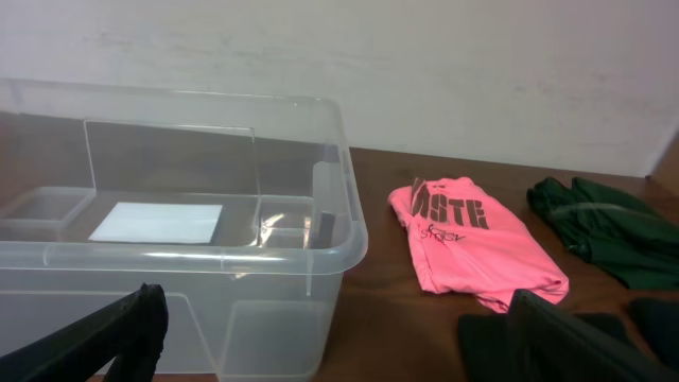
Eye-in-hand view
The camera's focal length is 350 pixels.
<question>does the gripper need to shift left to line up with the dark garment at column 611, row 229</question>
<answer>nope</answer>
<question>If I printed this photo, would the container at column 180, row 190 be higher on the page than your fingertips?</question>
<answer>Yep.</answer>
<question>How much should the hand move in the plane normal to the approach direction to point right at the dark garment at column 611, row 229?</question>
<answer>Move the gripper 31.5 centimetres right and 13.4 centimetres down.</answer>
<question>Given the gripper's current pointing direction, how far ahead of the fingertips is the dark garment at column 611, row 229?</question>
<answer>26.8 centimetres or so.</answer>
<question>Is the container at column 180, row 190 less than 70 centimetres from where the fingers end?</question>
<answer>yep</answer>
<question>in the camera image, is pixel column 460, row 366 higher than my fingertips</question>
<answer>Nope.</answer>
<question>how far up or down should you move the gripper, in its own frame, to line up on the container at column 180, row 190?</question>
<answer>The up/down move of the end effector in its own frame that lines it up with the container at column 180, row 190 is 10.8 centimetres down.</answer>
